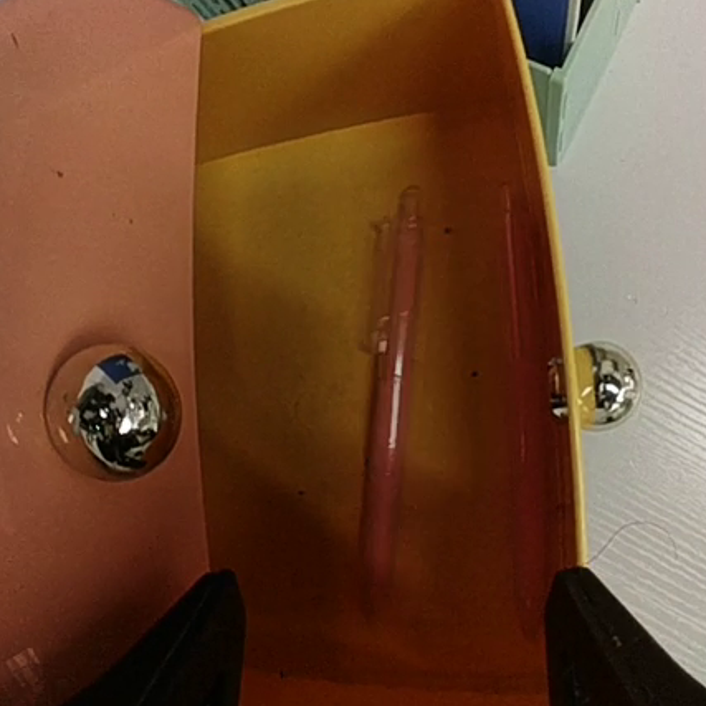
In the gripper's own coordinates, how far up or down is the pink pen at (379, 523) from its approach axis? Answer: You'd move 47 mm down.
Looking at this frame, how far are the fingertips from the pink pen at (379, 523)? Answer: Distance is 81 mm.
